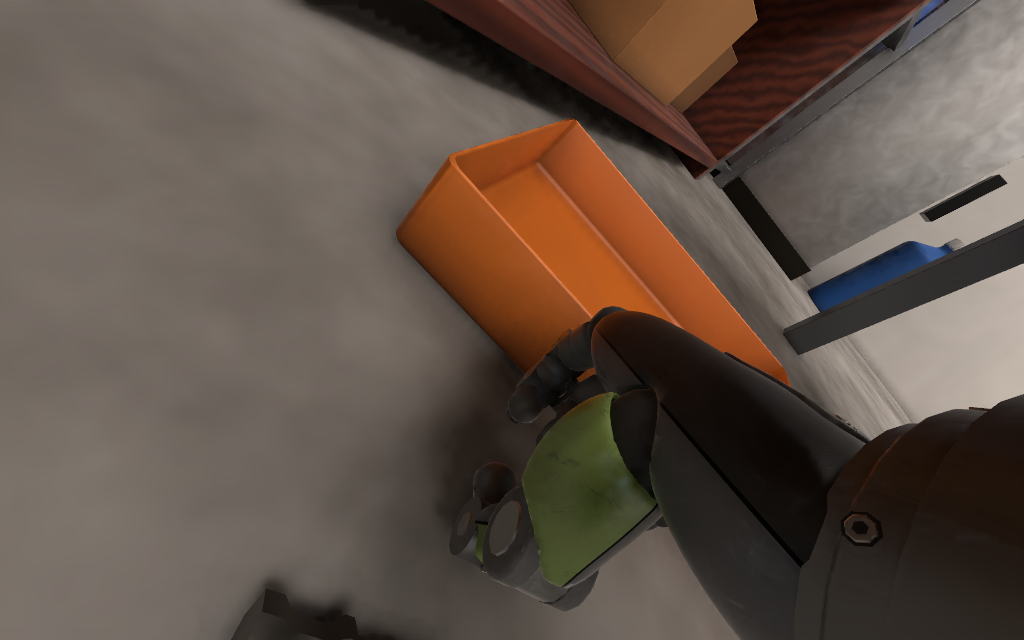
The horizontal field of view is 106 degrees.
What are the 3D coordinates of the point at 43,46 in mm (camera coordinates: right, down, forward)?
(-178, -104, 148)

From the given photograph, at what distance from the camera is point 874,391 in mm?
1581

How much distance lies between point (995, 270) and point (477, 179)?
94.8 cm

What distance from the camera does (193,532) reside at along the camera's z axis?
108 millimetres

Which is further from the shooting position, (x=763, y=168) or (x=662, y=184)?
(x=763, y=168)

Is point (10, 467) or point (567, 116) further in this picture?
point (567, 116)

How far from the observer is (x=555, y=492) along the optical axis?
8.7 centimetres

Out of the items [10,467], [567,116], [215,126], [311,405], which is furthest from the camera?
[567,116]

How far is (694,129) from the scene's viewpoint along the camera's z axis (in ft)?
4.019

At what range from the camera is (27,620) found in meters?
0.085

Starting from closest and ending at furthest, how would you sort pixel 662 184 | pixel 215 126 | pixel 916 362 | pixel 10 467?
pixel 10 467, pixel 215 126, pixel 662 184, pixel 916 362

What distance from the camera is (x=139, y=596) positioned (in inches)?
3.79

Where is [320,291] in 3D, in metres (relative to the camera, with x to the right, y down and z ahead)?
(-0.085, -0.013, 0.172)

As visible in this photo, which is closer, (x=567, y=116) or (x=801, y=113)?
(x=567, y=116)

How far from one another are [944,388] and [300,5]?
2953mm

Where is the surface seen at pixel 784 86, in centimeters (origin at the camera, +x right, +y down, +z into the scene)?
(75.6, -64.8, 107.9)

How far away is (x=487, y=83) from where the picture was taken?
17.58 inches

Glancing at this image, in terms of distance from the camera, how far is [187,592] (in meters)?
0.102

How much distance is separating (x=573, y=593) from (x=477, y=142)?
0.346 metres

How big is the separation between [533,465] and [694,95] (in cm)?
135.6

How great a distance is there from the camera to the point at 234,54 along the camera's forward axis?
0.210 meters

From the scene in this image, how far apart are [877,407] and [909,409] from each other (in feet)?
3.640

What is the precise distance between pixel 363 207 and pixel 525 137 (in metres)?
0.125
